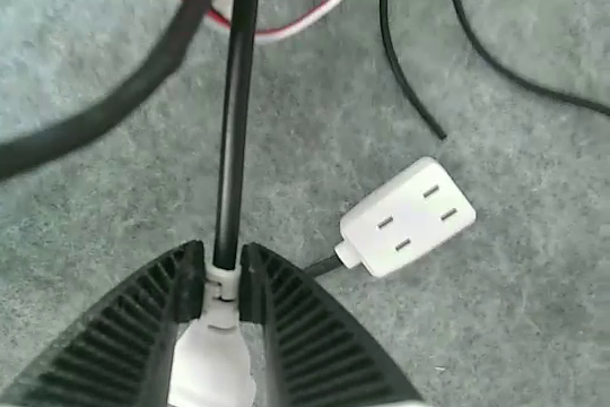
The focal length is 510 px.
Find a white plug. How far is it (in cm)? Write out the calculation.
Pixel: (420, 209)
Edges: (343, 262), (456, 184)
Span in pixels = sqrt((456 - 343)**2 + (262 - 184)**2) = 137 px
Physical span ~ 5.8 cm
Distance = focal length * physical span / span in pixels = 510 * 5.8 / 137 = 21.6 cm
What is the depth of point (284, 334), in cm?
10.0
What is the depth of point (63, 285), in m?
0.234
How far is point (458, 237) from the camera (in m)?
0.232
